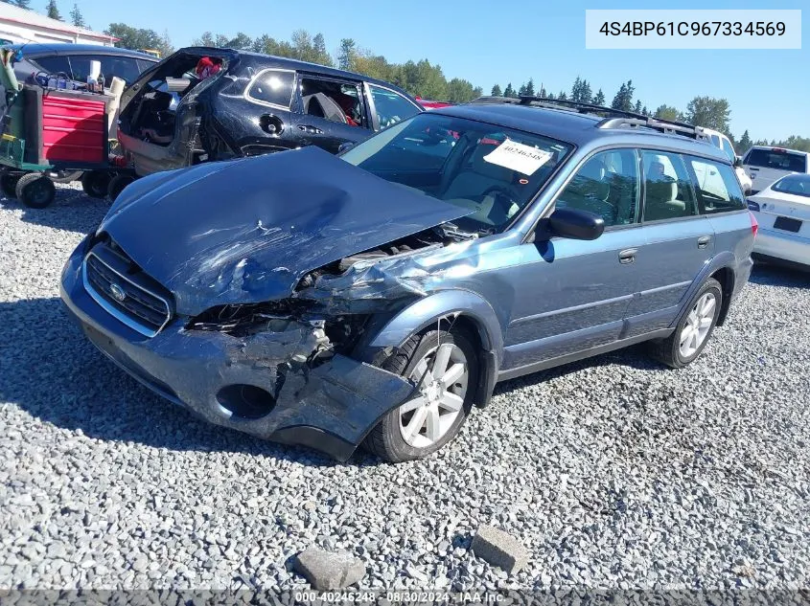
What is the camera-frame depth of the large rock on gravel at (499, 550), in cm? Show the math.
Opposite edges: (473, 536), (527, 564)
Physical size across the view ≈ 26.1 cm
Size in pixels = √((527 - 473)² + (564 - 536)²) = 61 px
Focal length ≈ 710 px
Depth = focal length × physical size / size in pixels = 710 × 26.1 / 61 = 303.8 cm
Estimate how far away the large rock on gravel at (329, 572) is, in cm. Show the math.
Opposite edges: (293, 562), (365, 573)
Physical size across the view ≈ 28.4 cm
Size in pixels = √((365 - 293)² + (573 - 562)²) = 73 px
Depth = focal length × physical size / size in pixels = 710 × 28.4 / 73 = 276.2 cm
